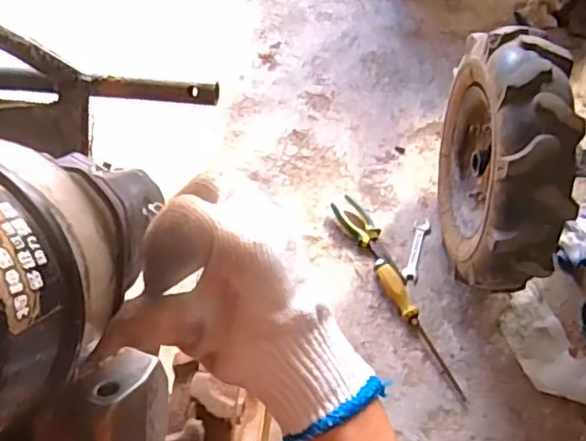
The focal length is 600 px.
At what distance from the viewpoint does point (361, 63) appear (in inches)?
61.42

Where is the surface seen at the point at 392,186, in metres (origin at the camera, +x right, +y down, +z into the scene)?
(0.217, -0.074, 1.318)

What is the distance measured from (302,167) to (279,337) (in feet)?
3.370

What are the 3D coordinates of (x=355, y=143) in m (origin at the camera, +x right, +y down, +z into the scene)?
(0.142, -0.177, 1.383)

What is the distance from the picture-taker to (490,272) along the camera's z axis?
3.136 ft

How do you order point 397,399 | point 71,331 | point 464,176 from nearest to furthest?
1. point 71,331
2. point 397,399
3. point 464,176

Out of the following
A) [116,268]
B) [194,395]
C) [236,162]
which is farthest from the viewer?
[236,162]

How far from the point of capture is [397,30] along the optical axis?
1.643 metres

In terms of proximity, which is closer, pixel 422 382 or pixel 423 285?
pixel 422 382

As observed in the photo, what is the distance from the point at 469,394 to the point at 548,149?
0.484 m

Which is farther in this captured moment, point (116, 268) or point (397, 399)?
point (397, 399)

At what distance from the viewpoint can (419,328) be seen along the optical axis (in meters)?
1.130

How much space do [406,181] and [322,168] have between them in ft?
0.612

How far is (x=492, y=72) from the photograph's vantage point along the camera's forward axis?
2.949 feet

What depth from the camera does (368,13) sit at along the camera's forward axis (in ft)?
5.508

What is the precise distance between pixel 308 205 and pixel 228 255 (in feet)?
3.165

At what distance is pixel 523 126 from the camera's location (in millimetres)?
831

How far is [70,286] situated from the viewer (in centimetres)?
25.4

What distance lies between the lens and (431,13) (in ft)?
5.539

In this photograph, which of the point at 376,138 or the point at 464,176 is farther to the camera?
the point at 376,138

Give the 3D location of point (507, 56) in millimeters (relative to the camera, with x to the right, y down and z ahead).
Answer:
(316, -241, 889)

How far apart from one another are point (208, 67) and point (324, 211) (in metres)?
0.537

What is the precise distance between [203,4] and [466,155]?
0.935 m
